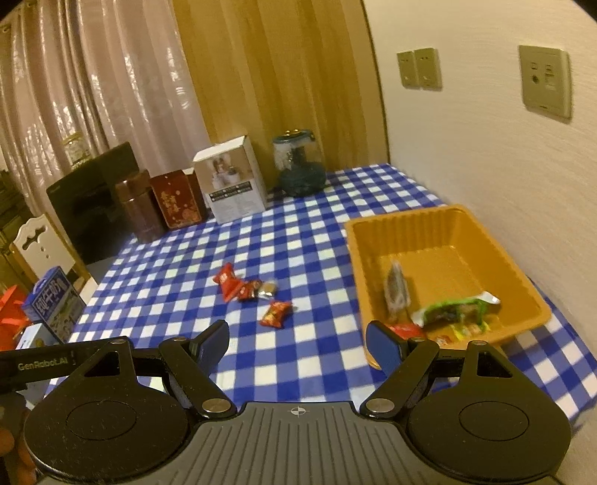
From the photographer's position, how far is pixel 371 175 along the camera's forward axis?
73.8 centimetres

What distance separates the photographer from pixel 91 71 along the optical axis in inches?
41.15

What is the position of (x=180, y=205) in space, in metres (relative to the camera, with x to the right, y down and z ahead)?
(-0.311, -0.140, 0.694)

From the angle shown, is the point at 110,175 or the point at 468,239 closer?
the point at 468,239

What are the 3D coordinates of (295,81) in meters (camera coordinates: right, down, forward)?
(-0.005, -0.473, 0.641)

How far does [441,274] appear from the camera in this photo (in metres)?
0.39

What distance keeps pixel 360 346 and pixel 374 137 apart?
653 millimetres

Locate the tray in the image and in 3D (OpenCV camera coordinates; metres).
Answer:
(440,238), at (0.242, -0.032, 0.426)

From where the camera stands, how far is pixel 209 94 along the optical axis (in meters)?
0.63

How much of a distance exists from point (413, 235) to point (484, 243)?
0.12 meters

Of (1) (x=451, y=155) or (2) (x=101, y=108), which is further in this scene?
(2) (x=101, y=108)

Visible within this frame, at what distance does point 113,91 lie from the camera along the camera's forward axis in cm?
117.5

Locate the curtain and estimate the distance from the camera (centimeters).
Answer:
[111, 93], 117.9 centimeters

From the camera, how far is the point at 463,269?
376 mm

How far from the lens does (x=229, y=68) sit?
598 millimetres

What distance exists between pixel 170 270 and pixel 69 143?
2.521 feet

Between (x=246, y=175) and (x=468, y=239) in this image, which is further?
(x=246, y=175)

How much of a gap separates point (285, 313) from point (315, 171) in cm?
42.4

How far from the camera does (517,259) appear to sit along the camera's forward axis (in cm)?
34.6
